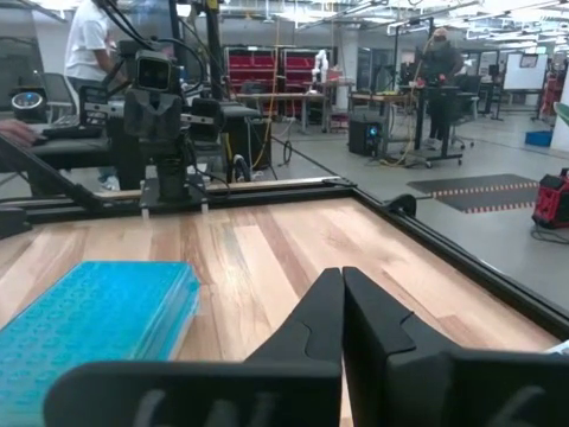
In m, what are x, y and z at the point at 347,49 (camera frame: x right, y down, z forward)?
(0.843, -2.174, 5.008)

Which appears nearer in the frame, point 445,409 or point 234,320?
point 445,409

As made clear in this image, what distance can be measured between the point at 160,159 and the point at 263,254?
0.303m

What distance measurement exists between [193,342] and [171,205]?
0.379m

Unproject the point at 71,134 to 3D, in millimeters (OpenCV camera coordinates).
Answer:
(-799, -296, 1447)

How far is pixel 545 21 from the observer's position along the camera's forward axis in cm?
491.2

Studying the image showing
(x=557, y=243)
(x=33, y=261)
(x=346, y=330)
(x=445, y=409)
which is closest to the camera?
(x=445, y=409)

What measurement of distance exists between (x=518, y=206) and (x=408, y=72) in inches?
90.25

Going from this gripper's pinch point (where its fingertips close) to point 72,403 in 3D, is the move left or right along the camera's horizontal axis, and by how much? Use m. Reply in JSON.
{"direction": "left", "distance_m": 0.034}

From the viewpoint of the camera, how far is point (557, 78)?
190.60 inches

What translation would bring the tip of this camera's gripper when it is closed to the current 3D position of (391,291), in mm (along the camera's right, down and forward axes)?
(115, 74, 344)

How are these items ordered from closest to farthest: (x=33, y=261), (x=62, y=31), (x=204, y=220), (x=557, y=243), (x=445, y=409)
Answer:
(x=445, y=409)
(x=33, y=261)
(x=204, y=220)
(x=557, y=243)
(x=62, y=31)

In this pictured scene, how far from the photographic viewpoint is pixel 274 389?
0.112ft

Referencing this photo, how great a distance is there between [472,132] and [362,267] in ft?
18.134

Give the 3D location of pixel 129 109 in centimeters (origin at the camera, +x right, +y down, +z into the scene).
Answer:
(-20.6, -13.8, 51.2)

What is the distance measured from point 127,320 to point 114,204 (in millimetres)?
447

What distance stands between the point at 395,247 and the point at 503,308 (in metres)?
0.177

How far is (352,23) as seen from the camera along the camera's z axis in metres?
4.912

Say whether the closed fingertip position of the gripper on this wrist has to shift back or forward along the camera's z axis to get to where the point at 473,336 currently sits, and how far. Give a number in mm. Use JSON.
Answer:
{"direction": "forward", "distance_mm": 264}

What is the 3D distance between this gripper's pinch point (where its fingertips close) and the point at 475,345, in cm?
32.3

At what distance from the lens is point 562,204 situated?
9.013ft

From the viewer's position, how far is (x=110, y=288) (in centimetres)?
34.4

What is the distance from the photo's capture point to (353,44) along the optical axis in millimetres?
4996

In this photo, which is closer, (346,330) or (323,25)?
(346,330)

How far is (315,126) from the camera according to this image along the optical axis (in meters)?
5.208

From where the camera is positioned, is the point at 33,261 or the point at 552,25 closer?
the point at 33,261

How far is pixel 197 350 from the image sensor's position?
35.8 cm
